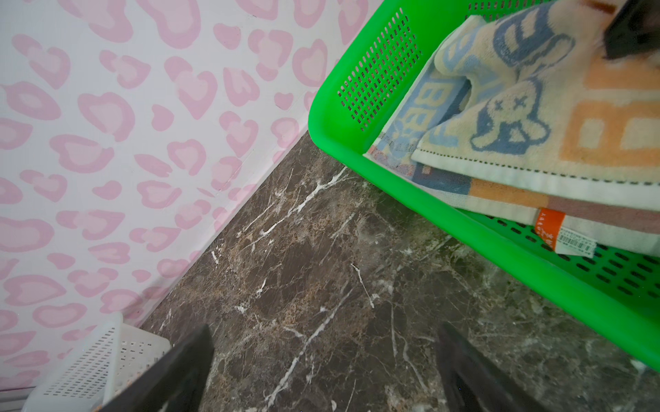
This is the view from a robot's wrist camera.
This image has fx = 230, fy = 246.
Is the towel @ [555, 127] situated to the left of the gripper? Yes or no?
No

Is the white basket @ [118, 352] to the left or right of the green basket @ [574, 282] in the image?
left

To increase the distance from the white basket @ [118, 352], which vertical direction in the image should the gripper take?
up

Where is the white basket @ [118, 352] vertically in the frame compared to the towel @ [555, 127], up or down?
down

In the image, is the green basket @ [574, 282] down or up with respect to the towel @ [555, 127]?
down

